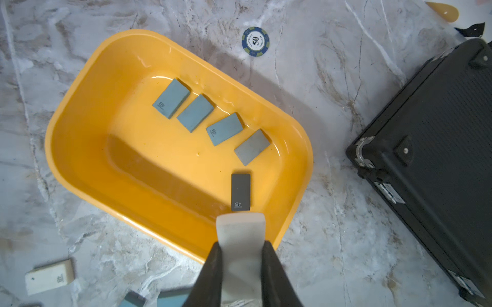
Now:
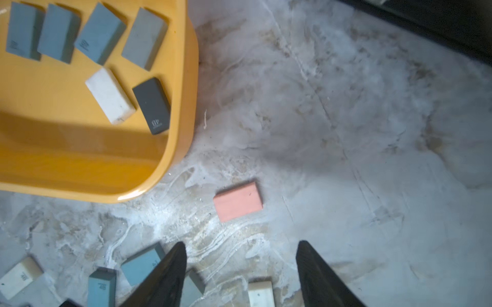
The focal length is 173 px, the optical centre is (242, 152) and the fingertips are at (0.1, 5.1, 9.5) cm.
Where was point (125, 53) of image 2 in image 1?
[237, 151]
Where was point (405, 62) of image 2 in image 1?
[389, 229]
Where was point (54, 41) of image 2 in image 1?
[192, 118]
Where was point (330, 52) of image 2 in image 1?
[353, 205]
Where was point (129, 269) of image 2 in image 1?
[161, 304]
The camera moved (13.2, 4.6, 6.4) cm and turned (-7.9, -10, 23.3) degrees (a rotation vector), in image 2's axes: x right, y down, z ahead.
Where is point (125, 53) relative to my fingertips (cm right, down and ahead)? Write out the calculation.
Same point in image 1: (237, 151)
Lens distortion: small
With the camera's turn undone = (237, 151) rotated by (7.9, 10, -23.3) degrees = (262, 123)
Shift in x = 262 - 125 = 137 px
Pixels from centre = 262 - 242 = 20 px
Depth = (focal length * move right - pixels from centre * move ahead) / shift = (173 * 13.2 - 20 * 6.4) / 137 = (2283.6 - 128) / 137 = 2155.6 / 137 = 15.7 cm
Right of the camera: about -10.6 cm
Down from the camera: about -8.4 cm
From the fingertips = (right, down, depth) - fingertips = (-10.6, -8.4, 15.7) - (0.1, 5.1, 9.5) = (-10.7, -13.5, 6.2) cm
If I closed now, would that point be between the fingertips? no
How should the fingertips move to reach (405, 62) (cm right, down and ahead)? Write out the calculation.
Same point in image 1: (389, 229)
Lens distortion: small, but non-square pixels can throw off triangulation
Depth by eye: about 15.6 cm
Right of the camera: about 14.7 cm
Down from the camera: about -7.6 cm
From the fingertips = (right, down, depth) - fingertips = (14.7, -7.6, 15.6) - (0.1, 5.1, 9.5) = (14.6, -12.7, 6.1) cm
If I closed now, would that point be between the fingertips? no
